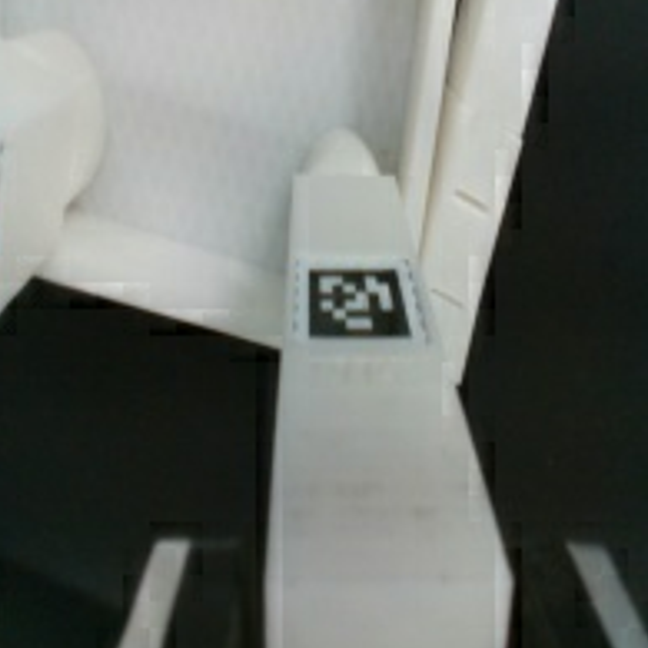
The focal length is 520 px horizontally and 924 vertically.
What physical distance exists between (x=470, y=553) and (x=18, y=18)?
18.7cm

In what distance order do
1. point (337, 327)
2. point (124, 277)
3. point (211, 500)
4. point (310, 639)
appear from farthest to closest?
point (211, 500)
point (124, 277)
point (337, 327)
point (310, 639)

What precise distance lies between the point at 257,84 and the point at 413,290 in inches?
3.82

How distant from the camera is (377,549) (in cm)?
7.1

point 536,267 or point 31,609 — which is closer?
point 536,267

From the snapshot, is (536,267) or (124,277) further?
(536,267)

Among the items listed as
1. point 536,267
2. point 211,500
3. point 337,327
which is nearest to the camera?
point 337,327

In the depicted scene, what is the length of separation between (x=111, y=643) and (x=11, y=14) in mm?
156

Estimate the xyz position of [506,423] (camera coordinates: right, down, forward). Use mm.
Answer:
(78, 24, 221)

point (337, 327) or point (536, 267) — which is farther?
point (536, 267)

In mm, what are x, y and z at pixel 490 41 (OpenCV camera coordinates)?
(51, -49, 160)

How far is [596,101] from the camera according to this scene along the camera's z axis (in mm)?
191

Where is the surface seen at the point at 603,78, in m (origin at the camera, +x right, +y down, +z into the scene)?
(0.103, -0.051, 0.190)

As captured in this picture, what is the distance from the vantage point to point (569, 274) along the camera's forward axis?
20.6 cm

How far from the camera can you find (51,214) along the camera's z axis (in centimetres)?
16.5

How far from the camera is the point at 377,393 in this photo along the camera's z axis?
0.092 meters

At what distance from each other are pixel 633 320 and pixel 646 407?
2.5 cm

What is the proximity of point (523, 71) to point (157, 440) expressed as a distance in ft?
0.532

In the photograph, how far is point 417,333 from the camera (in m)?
0.104

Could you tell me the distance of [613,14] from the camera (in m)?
0.185

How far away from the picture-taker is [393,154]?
0.196 metres

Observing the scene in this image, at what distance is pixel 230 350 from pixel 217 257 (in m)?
0.024

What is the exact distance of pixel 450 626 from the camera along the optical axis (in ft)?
0.231
